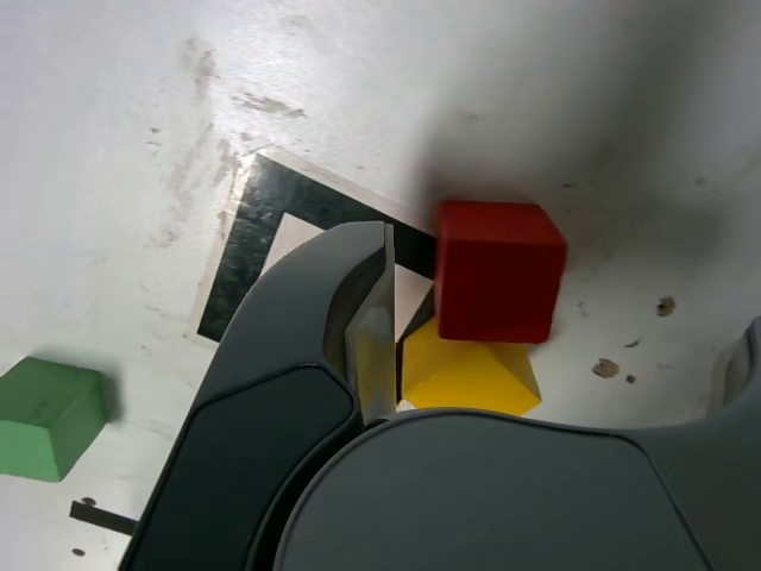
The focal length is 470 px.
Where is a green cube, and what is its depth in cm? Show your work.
Position in the image: (49, 416)
Edge pixels: (40, 479), (60, 363)
Size in the image = √((60 − 40)² + (479 − 363)²) = 118 px
True size ≈ 5.7 cm
Distance from the camera = focal length × true size / size in the image = 470 × 5.7 / 118 = 22.7 cm
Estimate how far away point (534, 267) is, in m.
0.16
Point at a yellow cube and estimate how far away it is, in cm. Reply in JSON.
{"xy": [471, 374], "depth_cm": 18.8}
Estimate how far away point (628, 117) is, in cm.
17.0
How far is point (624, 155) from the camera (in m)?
0.18
